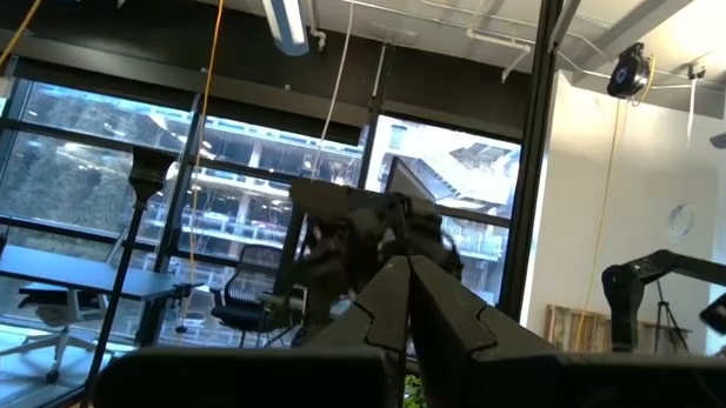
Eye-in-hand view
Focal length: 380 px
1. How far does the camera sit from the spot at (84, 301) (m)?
Roughly 2.760 m
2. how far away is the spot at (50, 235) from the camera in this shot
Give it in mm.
Roughly 3417 mm
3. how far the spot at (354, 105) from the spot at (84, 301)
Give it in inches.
Roughly 106.1 in
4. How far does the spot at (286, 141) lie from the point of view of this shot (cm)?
Roughly 362.2 cm
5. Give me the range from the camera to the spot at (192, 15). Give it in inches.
Roughly 143.4 in
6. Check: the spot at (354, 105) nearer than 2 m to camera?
No
